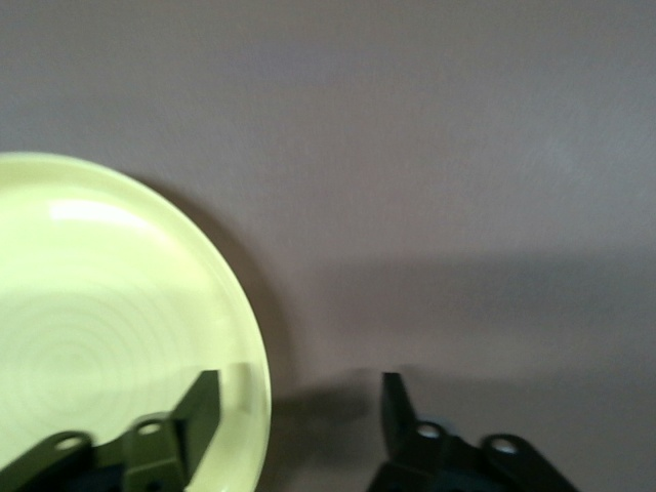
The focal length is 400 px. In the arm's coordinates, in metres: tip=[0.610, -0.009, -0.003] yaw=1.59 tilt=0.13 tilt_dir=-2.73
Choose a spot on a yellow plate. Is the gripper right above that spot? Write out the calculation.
Yellow plate: at (121, 302)
Where the gripper would land: (304, 391)
Error right in the picture ≈ -0.073 m
Error up in the picture ≈ 0.037 m
Picture right, in the arm's axes = (cos(yaw), sin(yaw)) = (cos(1.59), sin(1.59)) = (-0.019, 1.000)
Picture up, in the arm's axes = (-sin(yaw), cos(yaw)) = (-1.000, -0.019)
Move = error right × picture right + error up × picture up = -0.073 × (-0.019, 1.000) + 0.037 × (-1.000, -0.019) = (-0.036, -0.074) m
Goal = tip + move = (0.610, -0.009) + (-0.036, -0.074) = (0.574, -0.083) m
Length of the move = √((-0.036)² + (-0.074)²) = 0.082 m
Lined up (within 0.02 m)? 0.082 ≥ 0.02, so no
